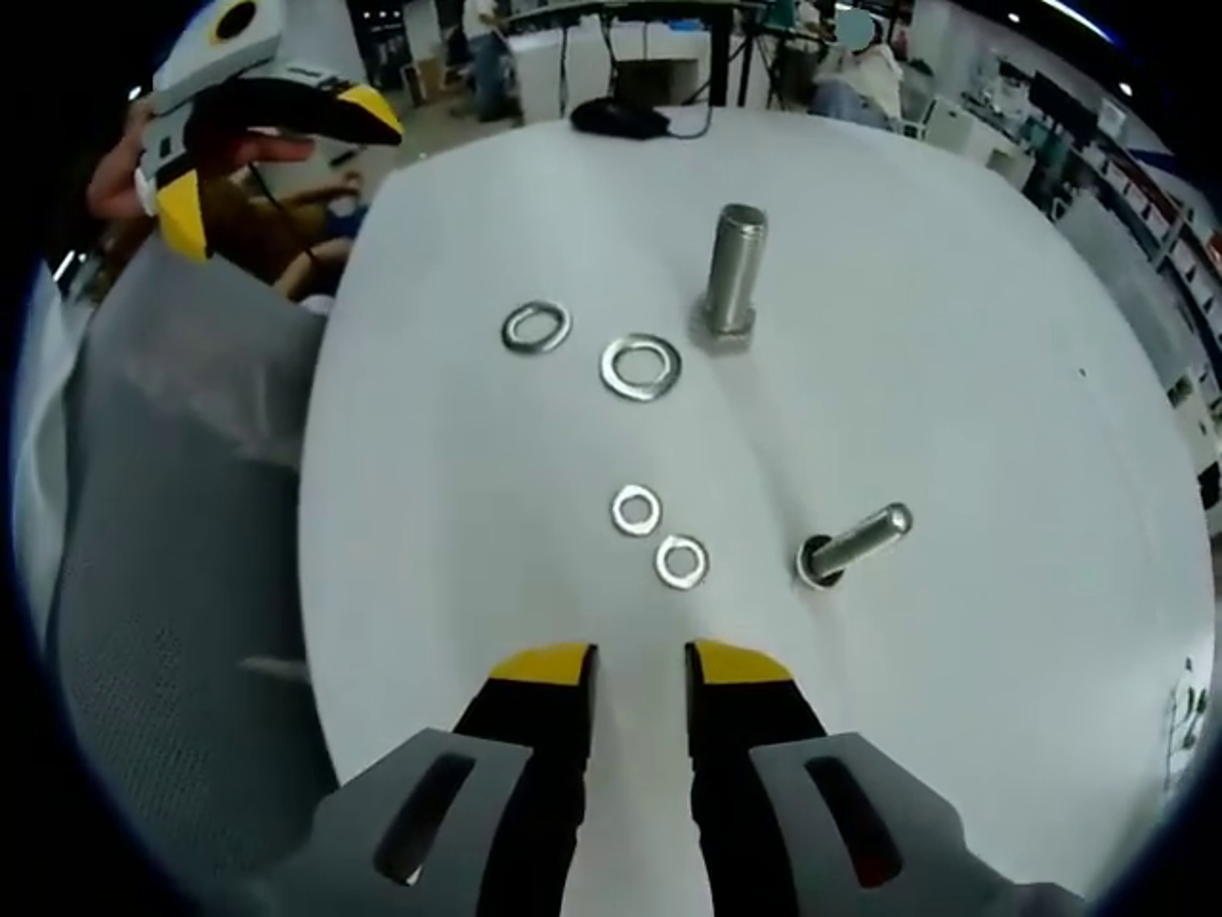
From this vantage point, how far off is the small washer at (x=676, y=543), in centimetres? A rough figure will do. 14 centimetres.
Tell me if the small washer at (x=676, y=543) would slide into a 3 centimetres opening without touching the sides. Yes.
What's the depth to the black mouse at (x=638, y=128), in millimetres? 290 millimetres.
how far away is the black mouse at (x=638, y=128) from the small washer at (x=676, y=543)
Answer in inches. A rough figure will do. 15 inches.
